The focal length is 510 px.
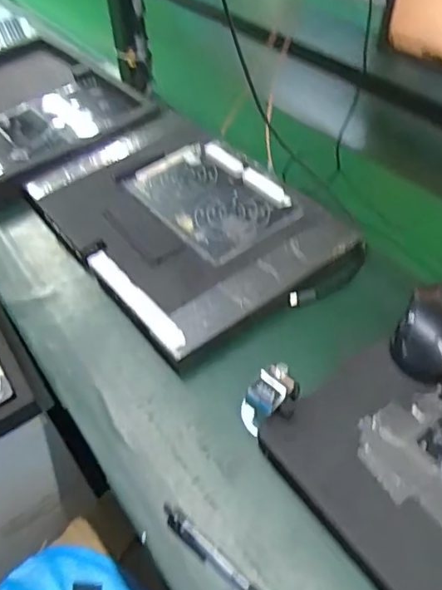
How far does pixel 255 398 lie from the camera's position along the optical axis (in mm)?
443

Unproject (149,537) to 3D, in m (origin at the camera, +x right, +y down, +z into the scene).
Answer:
(-0.057, 0.192, 0.410)

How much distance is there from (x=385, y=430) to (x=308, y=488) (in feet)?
0.262

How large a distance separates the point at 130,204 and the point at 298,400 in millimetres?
328

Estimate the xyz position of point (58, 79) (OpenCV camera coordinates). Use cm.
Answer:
(-27.9, -36.9, 87.2)

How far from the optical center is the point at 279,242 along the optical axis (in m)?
0.576

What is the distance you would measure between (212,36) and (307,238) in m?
0.650

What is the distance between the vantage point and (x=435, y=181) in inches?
32.21

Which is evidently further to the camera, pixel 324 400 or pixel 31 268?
pixel 31 268

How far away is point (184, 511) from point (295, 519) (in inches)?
3.50

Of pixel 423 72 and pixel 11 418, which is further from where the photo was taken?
pixel 423 72

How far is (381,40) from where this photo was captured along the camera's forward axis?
33.38 inches

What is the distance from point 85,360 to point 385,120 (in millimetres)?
641

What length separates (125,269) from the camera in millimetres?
579

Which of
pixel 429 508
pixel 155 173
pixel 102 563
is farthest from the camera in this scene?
pixel 155 173

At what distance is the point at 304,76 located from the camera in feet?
3.021

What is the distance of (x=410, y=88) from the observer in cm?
86.9

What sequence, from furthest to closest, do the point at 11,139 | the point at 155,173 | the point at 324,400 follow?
the point at 11,139 > the point at 155,173 > the point at 324,400

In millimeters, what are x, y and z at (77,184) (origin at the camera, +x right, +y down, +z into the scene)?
(-190, -147, 674)

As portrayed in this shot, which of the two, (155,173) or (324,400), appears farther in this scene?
(155,173)

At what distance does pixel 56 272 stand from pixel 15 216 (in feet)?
0.425

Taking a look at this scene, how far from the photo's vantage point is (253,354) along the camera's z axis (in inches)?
20.63

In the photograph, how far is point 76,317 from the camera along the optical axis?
55.8 centimetres
